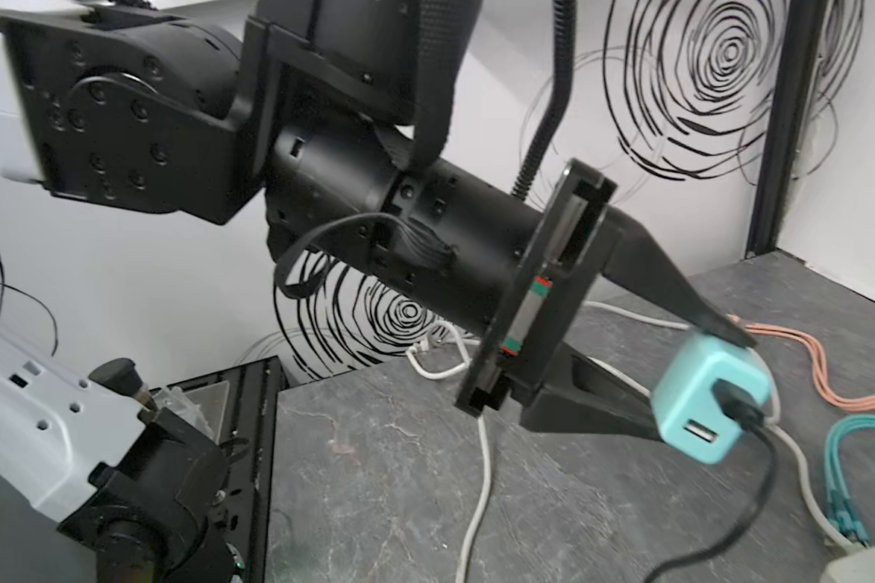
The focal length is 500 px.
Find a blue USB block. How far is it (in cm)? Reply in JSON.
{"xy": [699, 430], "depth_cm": 19.0}
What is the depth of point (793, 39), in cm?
63.2
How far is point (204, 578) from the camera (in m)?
0.366
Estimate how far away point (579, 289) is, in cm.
18.1
